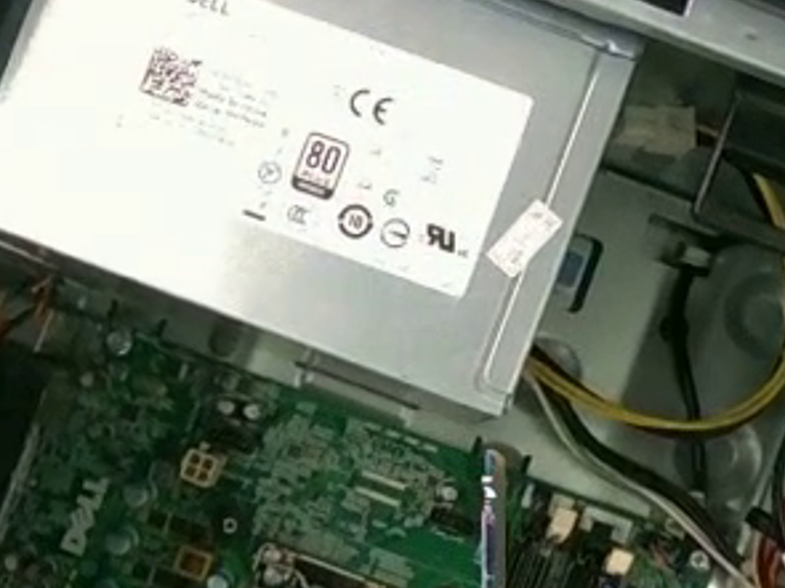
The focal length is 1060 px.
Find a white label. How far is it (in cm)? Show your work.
Location: (349, 145)
Opposite edges: (141, 75), (499, 197)
Size in pixels = √((499 - 141)² + (197 - 75)²) = 378 px
True size ≈ 7.5 cm
Depth = focal length × true size / size in pixels = 1060 × 7.5 / 378 = 21.0 cm
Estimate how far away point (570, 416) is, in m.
0.343
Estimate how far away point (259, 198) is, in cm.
20.8
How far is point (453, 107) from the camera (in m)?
0.209
